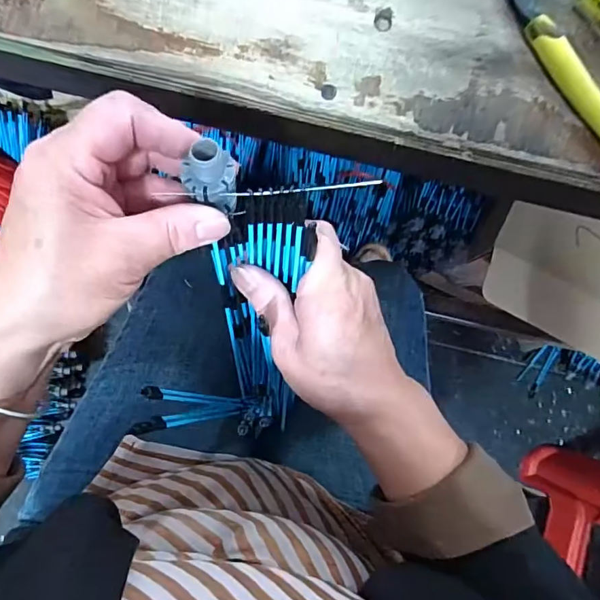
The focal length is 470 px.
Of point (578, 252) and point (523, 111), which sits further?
point (578, 252)

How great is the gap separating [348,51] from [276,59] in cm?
4.1

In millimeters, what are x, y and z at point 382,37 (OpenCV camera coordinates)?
(44, -144, 288)

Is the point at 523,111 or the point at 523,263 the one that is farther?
the point at 523,263

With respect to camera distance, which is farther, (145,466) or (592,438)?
(592,438)

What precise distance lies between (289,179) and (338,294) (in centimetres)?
59.5

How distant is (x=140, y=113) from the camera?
18.7cm

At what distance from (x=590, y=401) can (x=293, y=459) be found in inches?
38.12

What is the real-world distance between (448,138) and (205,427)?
27.5 cm

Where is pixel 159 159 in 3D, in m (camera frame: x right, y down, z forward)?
(-0.065, -0.062, 0.215)

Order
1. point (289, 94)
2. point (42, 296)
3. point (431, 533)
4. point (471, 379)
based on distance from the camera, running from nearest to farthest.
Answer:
point (42, 296) < point (431, 533) < point (289, 94) < point (471, 379)

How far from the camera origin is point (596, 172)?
293 mm

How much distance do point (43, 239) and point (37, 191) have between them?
0.060 ft

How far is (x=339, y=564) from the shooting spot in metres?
0.273

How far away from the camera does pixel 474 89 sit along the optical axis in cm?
28.9

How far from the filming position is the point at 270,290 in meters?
0.245

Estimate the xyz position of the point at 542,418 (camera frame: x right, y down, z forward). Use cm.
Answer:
(54.0, 27.6, 110.7)

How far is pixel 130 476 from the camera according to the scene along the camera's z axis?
0.348 meters

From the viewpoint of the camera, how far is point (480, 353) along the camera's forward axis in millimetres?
1058

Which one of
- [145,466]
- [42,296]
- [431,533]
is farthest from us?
[145,466]

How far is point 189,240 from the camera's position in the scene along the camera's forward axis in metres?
0.207

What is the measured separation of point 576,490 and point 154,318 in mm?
896

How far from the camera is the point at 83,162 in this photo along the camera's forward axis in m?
0.180
